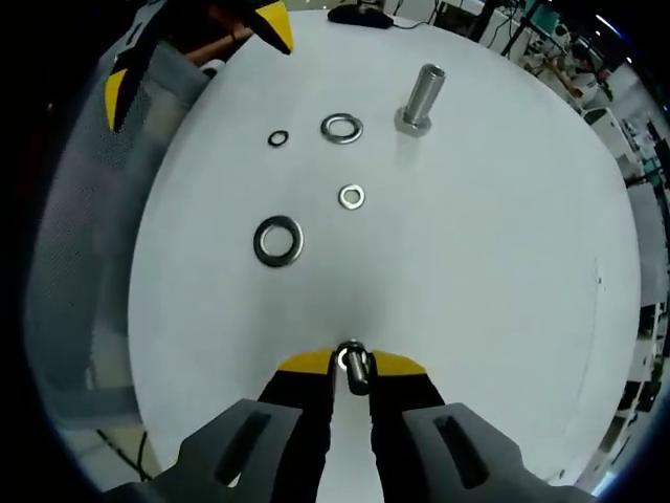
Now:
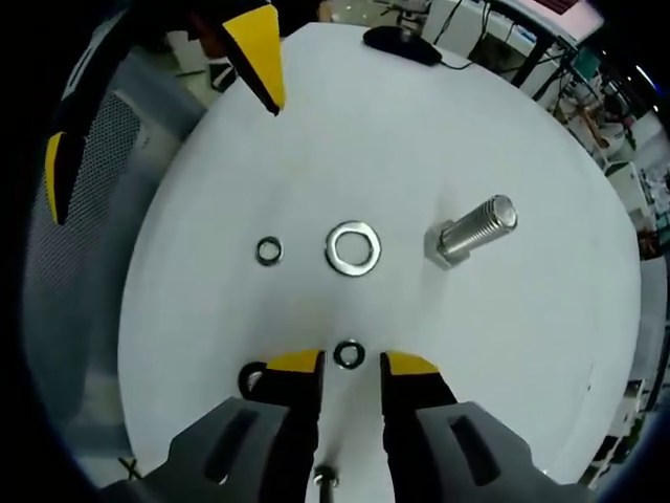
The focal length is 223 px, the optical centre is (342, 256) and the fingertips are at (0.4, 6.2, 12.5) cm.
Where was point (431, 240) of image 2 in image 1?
[399, 116]
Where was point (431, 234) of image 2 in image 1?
[398, 113]
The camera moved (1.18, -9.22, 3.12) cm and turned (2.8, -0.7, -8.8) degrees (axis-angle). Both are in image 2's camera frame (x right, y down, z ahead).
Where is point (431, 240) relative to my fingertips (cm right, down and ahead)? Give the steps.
Same point in image 1: (399, 116)
Lens distortion: too large to triangulate
Depth by eye ≈ 14.6 cm
Right of the camera ≈ 6.2 cm
Down from the camera ≈ -1.1 cm
Offset = (right, down, depth) − fingertips = (6.2, -1.1, 14.6) − (0.4, 6.2, 12.5) = (5.8, -7.3, 2.1) cm
Between the fingers? no
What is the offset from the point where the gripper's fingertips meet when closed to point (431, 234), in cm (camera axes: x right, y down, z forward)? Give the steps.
Same point in image 1: (398, 113)
Lens distortion: too large to triangulate
Depth by eye ≈ 14.7 cm
Right of the camera ≈ 6.2 cm
Down from the camera ≈ -1.6 cm
Offset = (right, down, depth) − fingertips = (6.2, -1.6, 14.7) − (0.4, 6.2, 12.5) = (5.8, -7.8, 2.2) cm
Between the fingers? no
